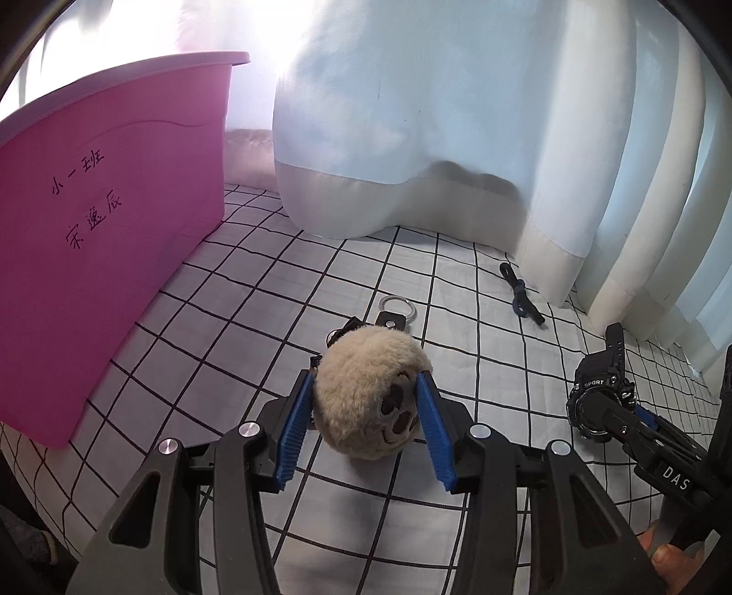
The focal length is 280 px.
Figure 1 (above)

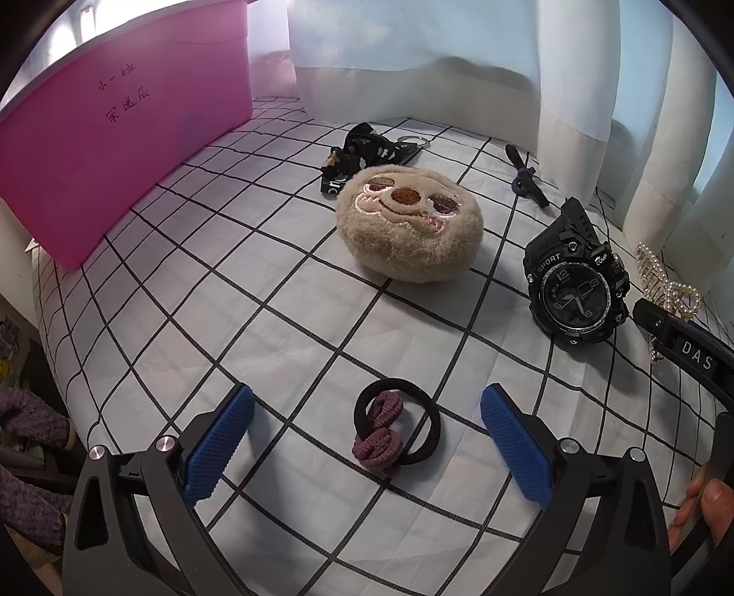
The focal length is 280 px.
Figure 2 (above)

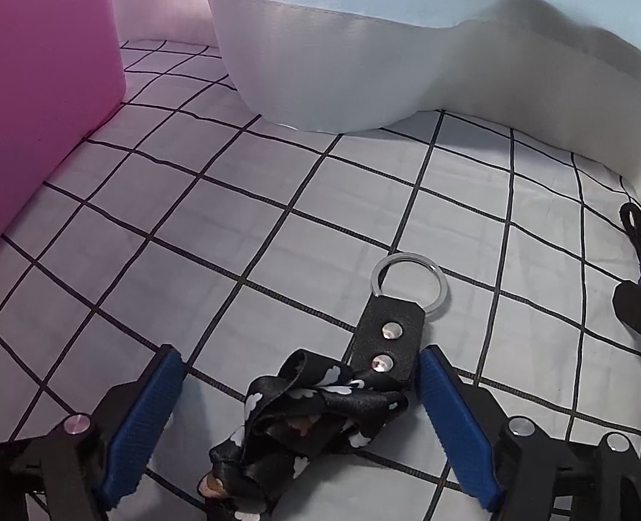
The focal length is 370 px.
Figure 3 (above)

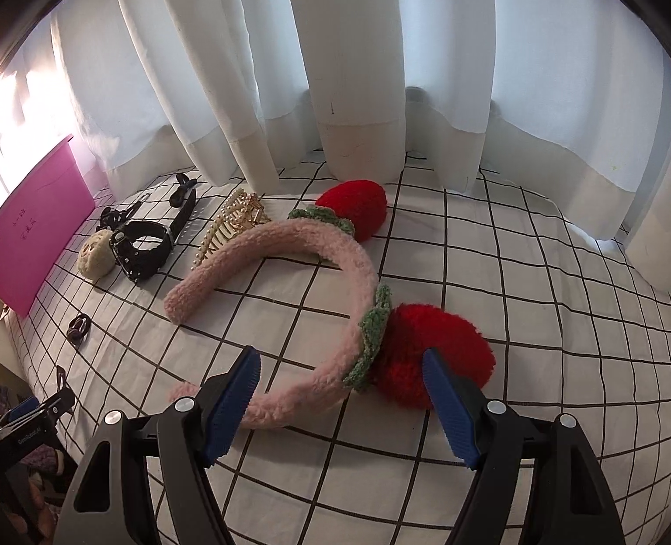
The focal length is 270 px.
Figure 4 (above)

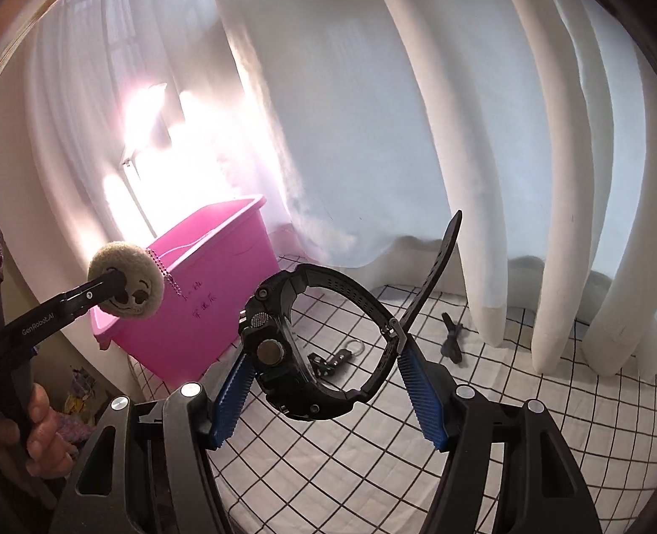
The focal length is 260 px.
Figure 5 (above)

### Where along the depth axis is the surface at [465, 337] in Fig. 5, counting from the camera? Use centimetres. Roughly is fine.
30 cm.

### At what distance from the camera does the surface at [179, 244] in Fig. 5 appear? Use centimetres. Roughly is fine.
Estimated at 52 cm.

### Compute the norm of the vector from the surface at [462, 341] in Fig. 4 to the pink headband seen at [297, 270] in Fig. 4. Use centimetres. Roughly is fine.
My estimate is 13 cm.

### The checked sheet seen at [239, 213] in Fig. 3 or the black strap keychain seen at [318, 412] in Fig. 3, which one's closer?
The nearer one is the black strap keychain.

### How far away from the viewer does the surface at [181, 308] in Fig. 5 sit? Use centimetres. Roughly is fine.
Roughly 33 cm.

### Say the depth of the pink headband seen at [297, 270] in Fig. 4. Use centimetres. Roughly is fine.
Estimated at 20 cm.

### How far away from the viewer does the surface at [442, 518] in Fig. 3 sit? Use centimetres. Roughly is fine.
The surface at [442, 518] in Fig. 3 sits about 9 cm away.

